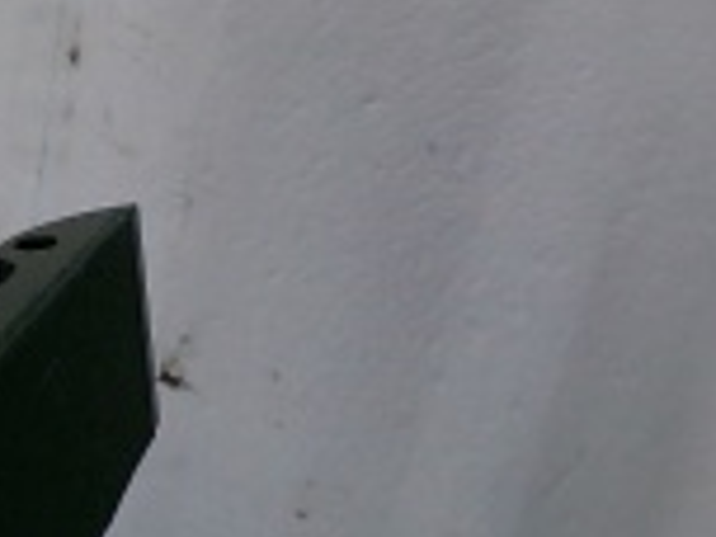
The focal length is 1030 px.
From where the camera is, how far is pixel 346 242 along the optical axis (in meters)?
0.22

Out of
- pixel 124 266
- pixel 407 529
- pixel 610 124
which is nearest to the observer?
pixel 124 266

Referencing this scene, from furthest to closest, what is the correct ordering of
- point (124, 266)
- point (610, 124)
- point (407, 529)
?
1. point (407, 529)
2. point (610, 124)
3. point (124, 266)

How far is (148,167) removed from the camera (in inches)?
9.26

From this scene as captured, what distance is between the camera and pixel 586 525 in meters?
0.21

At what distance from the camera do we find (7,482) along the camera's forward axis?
0.258 ft

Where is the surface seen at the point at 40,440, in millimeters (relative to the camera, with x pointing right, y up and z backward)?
(-25, -14, -84)

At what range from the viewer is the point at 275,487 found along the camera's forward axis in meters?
0.23

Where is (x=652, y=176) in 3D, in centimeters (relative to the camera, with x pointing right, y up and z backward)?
(6.0, 1.9, -20.4)

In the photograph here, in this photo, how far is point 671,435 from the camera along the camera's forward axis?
0.21m

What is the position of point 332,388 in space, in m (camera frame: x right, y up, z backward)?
(-0.005, -0.026, -0.228)

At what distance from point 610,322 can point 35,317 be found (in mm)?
147

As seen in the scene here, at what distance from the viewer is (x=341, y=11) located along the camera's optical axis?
219 millimetres

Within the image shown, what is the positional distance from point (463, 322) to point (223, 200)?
0.06m

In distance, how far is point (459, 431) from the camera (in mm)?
221

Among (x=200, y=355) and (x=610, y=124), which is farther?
(x=200, y=355)

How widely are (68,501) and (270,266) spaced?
0.14 metres

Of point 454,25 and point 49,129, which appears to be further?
point 49,129

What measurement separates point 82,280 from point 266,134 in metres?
0.14

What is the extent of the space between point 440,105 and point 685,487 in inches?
3.72

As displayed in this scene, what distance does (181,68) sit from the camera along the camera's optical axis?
230 millimetres

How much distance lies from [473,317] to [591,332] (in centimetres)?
2.5

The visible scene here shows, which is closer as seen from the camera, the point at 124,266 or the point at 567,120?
the point at 124,266
